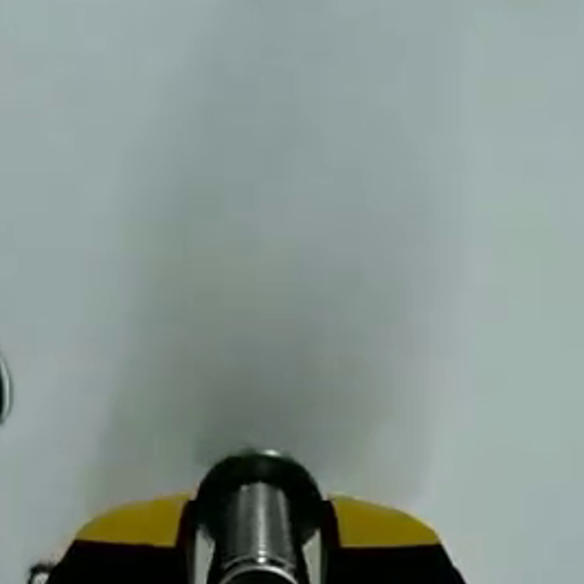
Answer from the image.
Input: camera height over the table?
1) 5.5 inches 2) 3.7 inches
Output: 1
